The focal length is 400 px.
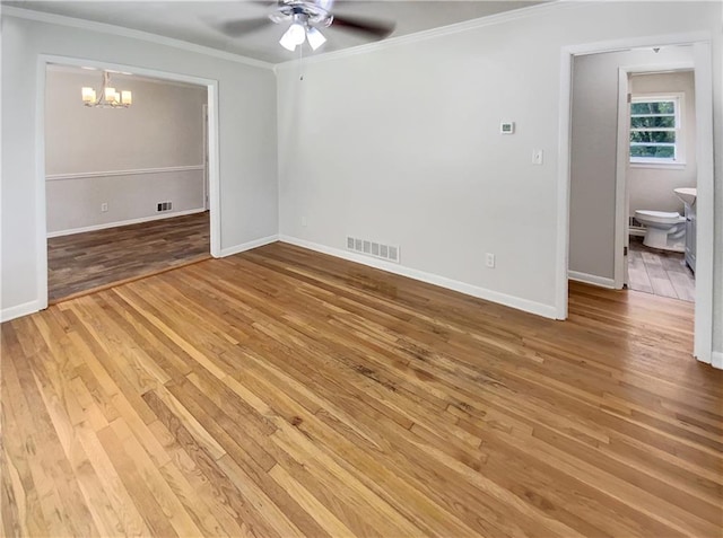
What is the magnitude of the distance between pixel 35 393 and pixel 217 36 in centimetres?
355

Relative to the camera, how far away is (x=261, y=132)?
5312 mm

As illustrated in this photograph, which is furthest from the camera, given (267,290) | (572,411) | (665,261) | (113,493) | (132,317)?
(665,261)

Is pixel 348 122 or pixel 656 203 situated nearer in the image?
pixel 348 122

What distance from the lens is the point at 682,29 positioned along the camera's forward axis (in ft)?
8.27

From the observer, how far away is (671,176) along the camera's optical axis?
578 cm

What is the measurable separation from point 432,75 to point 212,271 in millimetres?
3116

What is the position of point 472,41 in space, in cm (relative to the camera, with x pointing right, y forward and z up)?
(98, 347, 200)

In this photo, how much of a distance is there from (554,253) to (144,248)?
505 centimetres

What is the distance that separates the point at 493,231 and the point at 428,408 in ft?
6.58

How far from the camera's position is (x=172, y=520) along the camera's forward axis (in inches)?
59.5

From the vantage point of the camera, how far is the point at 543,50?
3.09m

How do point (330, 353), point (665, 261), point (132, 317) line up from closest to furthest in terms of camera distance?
point (330, 353) < point (132, 317) < point (665, 261)

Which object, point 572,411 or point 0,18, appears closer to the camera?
point 572,411

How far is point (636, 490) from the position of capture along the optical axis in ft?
5.39

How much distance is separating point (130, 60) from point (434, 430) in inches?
168

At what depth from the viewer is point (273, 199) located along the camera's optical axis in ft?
18.6

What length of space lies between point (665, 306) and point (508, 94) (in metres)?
2.34

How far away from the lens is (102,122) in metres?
6.24

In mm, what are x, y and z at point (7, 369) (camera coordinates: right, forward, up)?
(-2253, 2518, -639)

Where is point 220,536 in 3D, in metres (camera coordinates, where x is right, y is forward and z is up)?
(-0.51, 1.45, -0.98)

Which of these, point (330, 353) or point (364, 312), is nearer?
point (330, 353)

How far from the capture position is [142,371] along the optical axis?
252 centimetres
